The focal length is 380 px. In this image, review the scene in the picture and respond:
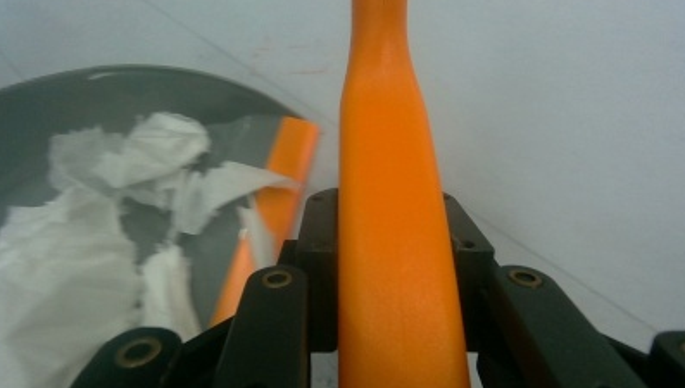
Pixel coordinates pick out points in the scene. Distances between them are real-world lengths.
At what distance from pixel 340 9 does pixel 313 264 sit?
0.204 m

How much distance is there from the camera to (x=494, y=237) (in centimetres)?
14.7

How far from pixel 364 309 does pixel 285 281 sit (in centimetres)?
1.6

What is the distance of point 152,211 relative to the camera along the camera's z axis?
0.545ft

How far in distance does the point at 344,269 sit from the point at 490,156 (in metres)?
0.117

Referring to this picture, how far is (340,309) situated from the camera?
7.3cm

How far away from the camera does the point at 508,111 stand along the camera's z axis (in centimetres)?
18.0

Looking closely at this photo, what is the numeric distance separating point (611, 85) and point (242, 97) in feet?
0.596

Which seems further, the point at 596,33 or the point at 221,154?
the point at 596,33

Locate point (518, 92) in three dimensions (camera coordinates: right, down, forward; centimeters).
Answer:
(8.7, -5.0, 18.5)

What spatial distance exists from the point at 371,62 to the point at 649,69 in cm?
16.8

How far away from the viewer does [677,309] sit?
12.7 centimetres

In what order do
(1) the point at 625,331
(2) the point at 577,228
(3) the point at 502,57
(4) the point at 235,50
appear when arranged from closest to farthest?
(1) the point at 625,331, (2) the point at 577,228, (3) the point at 502,57, (4) the point at 235,50

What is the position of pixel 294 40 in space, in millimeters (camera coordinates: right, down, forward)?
(-29, -91, 223)

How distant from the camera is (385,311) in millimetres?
69

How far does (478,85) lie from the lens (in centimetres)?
19.1

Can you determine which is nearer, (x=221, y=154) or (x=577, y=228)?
(x=577, y=228)

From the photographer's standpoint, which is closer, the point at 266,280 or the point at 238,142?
the point at 266,280

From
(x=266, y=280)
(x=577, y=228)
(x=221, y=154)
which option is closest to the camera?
(x=266, y=280)

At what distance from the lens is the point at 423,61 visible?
0.203m

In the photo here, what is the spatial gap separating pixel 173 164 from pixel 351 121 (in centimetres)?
11.2

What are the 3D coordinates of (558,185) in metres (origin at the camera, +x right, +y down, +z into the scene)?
(0.090, -0.004, 0.156)

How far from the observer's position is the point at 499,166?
0.164 meters
